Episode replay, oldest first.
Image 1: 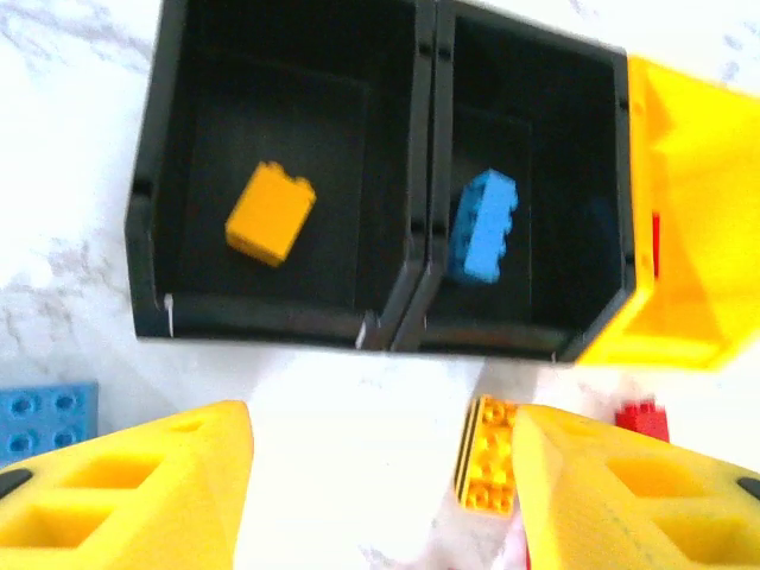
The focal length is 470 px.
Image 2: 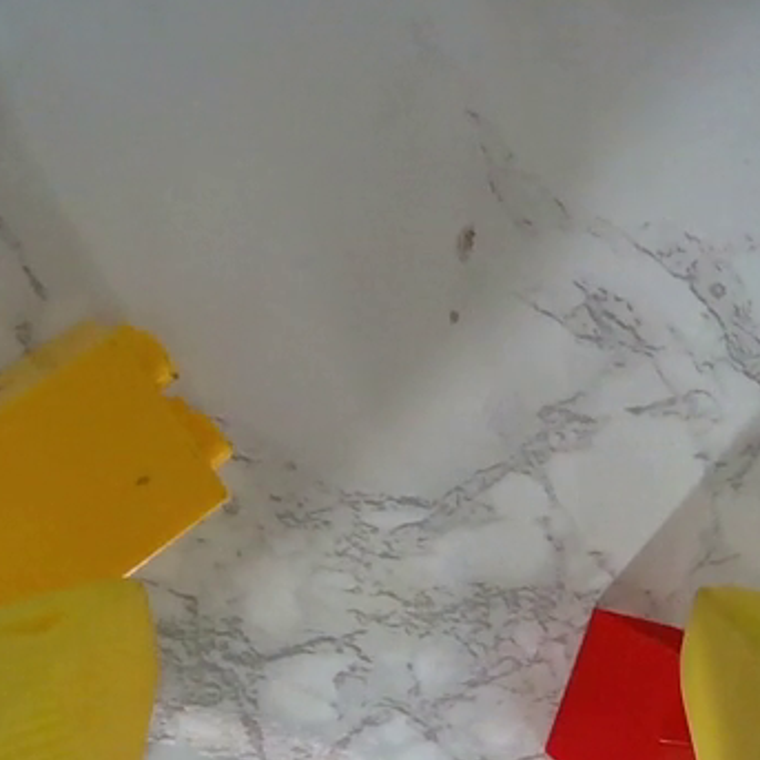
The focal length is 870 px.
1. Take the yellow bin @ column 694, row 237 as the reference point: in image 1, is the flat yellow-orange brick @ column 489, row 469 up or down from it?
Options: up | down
down
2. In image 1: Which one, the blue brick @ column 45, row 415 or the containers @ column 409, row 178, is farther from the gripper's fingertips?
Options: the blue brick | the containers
the blue brick
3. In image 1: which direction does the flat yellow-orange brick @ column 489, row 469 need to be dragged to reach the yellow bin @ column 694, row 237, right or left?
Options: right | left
right
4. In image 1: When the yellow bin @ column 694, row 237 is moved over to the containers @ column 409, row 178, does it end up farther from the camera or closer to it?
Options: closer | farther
closer
